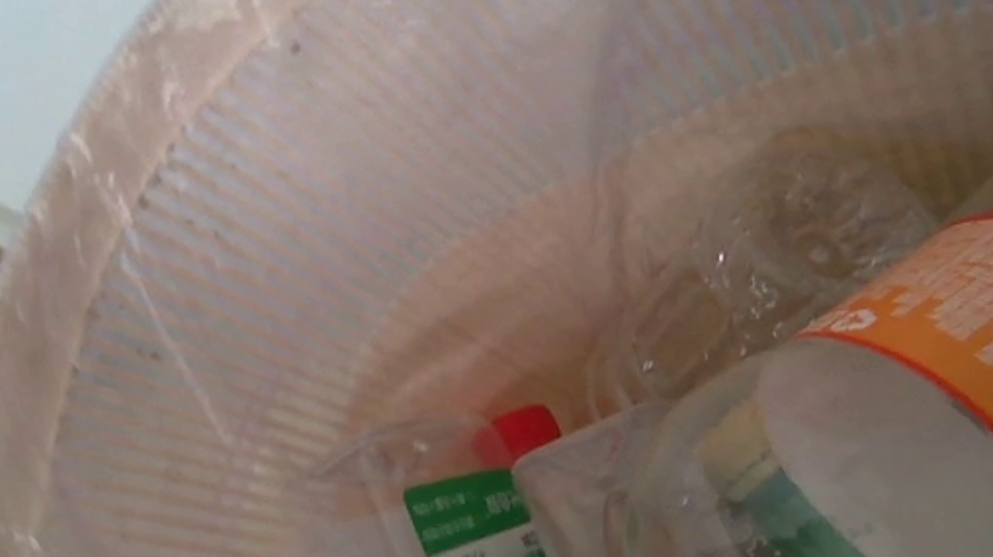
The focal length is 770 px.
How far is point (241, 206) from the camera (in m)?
0.199
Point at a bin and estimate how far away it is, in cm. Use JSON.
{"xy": [364, 184], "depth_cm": 20.4}
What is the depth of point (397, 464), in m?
0.218
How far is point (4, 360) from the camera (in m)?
0.173
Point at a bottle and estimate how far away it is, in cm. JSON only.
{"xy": [827, 198], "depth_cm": 19.0}
